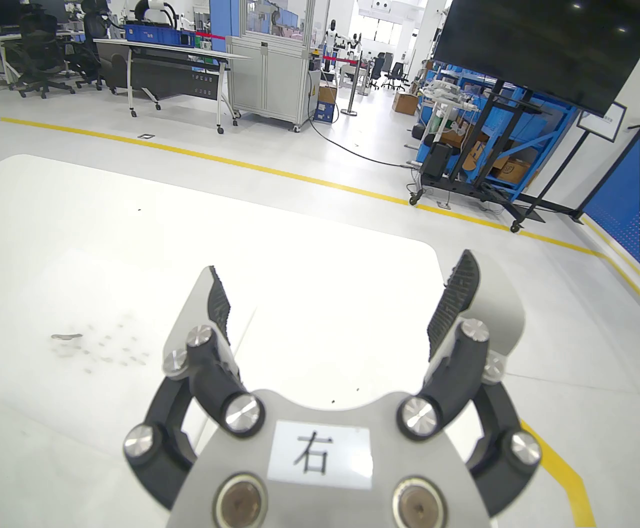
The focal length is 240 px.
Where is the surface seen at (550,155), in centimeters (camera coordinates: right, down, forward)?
(238.4, -103.0, 242.0)

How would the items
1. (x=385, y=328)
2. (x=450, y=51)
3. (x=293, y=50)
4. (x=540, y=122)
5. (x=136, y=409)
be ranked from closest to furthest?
(x=136, y=409)
(x=385, y=328)
(x=450, y=51)
(x=540, y=122)
(x=293, y=50)

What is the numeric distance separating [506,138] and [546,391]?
6.487 feet

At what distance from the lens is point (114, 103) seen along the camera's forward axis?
3.088 m

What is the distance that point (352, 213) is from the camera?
1966 millimetres

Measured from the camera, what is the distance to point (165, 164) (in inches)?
82.46

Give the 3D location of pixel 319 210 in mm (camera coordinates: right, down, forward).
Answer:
(-47, -339, 1934)

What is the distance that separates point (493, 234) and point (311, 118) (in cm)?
323.5

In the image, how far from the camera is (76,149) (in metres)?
2.046

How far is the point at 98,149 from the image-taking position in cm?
209.6

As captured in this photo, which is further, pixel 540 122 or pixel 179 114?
pixel 179 114

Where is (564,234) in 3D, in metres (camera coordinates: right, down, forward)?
(2.411, -0.175, 2.313)

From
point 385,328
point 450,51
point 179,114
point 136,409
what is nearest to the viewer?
point 136,409

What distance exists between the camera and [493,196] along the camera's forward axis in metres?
2.263

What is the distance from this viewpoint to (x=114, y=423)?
20.9cm

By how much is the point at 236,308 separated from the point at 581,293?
2.442m

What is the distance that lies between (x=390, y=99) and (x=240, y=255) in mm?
7517

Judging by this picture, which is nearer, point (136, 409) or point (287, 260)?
point (136, 409)

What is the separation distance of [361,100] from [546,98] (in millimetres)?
4373

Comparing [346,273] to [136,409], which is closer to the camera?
[136,409]

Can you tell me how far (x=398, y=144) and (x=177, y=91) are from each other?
306.2 centimetres

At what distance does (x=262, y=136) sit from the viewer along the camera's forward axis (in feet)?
9.673

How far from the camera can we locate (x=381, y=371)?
11.92 inches
